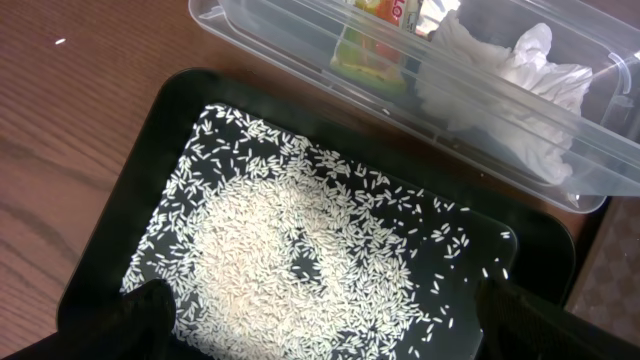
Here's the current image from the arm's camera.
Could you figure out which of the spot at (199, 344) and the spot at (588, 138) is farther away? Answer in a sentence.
In this photo, of the spot at (199, 344) and the spot at (588, 138), the more distant one is the spot at (199, 344).
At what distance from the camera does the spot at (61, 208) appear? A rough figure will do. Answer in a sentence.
From where the picture was taken, the spot at (61, 208) is about 235 millimetres away.
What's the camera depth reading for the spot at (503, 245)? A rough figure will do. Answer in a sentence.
Relative to the camera, the spot at (503, 245) sits at a depth of 227 millimetres.
